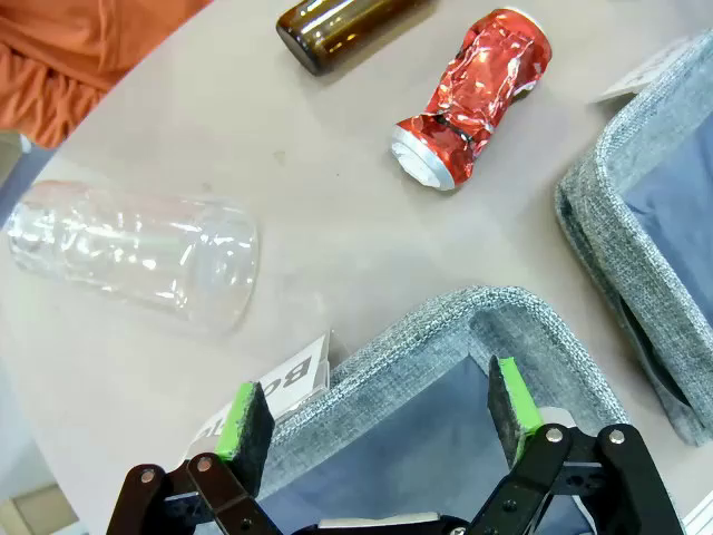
Query: what is distance of the spot at x=299, y=118 to the camera
Use centimeters.
Result: ~27.1 centimetres.
Query: what is distance of the spot at x=554, y=347 to the camera
Use centimeters.
Result: ~16.4 centimetres.
Query: what is distance of the spot at x=490, y=185 to the camera
Use centimeters.
Result: ~24.6 centimetres.
Query: what is distance of the spot at x=646, y=385 to the camera
Use centimeters.
Result: ~21.5 centimetres.
